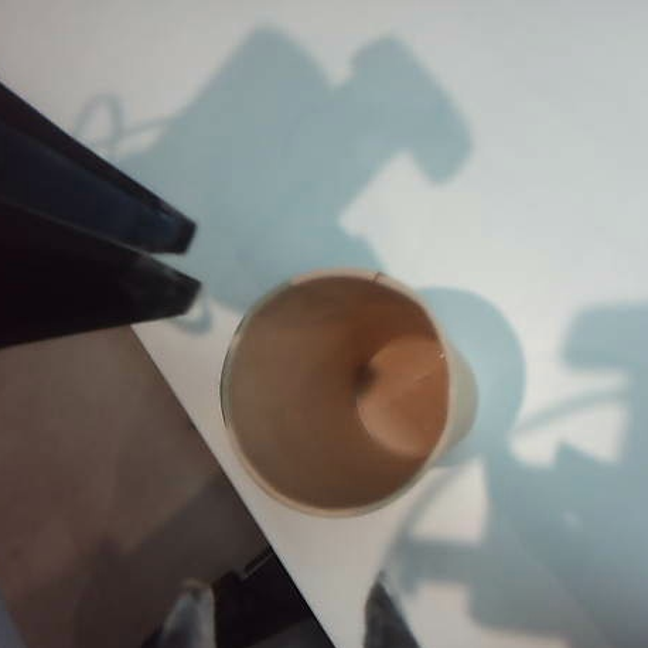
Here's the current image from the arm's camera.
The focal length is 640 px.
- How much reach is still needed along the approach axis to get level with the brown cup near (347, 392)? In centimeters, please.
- 16.5 centimeters
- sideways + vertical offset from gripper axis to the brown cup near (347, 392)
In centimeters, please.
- right 0.3 centimeters, then down 8.6 centimeters
